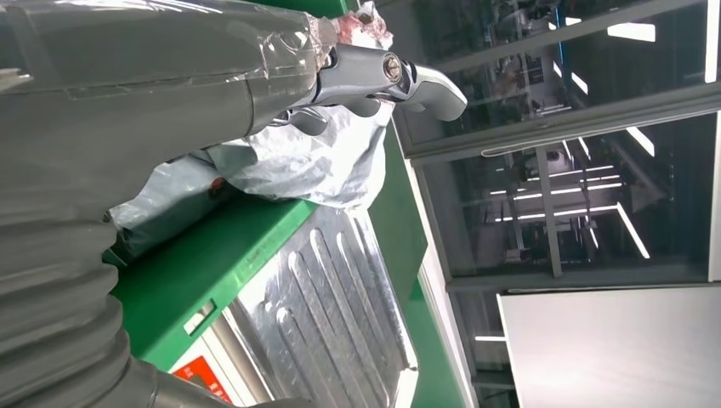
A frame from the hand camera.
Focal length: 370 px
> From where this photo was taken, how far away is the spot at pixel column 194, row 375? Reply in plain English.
The spot at pixel column 194, row 375 lies at roughly 225 mm from the camera.
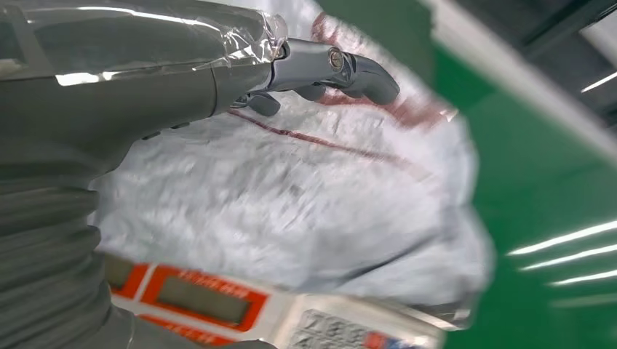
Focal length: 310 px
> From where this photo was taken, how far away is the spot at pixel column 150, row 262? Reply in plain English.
The spot at pixel column 150, row 262 lies at roughly 172 mm from the camera.
